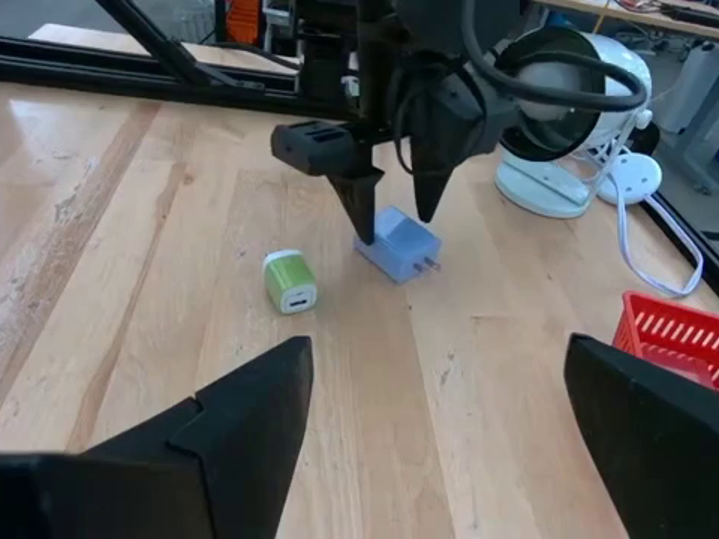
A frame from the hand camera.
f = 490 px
From this vantage point, how far off is the spot at pixel column 620, row 190? Round it. Answer: roughly 18 inches
The spot at pixel column 39, row 240 is less than 7.5 inches from camera, true? True or false? Answer: false
Depth-wise, the spot at pixel column 101, row 295 or the spot at pixel column 324, row 268: which comes first? Answer: the spot at pixel column 101, row 295
Next, the distance between the spot at pixel column 659, row 375 and the spot at pixel column 101, row 295. Round it. Answer: roughly 13 inches
If I'm looking through this camera, how far away is the spot at pixel column 14, row 355? Round it. Answer: roughly 11 inches
For this image, determine the depth of the spot at pixel column 659, row 375. Round it. Answer: roughly 3 inches
From this vantage point, how far off is the spot at pixel column 568, row 214? Round it. Answer: roughly 19 inches
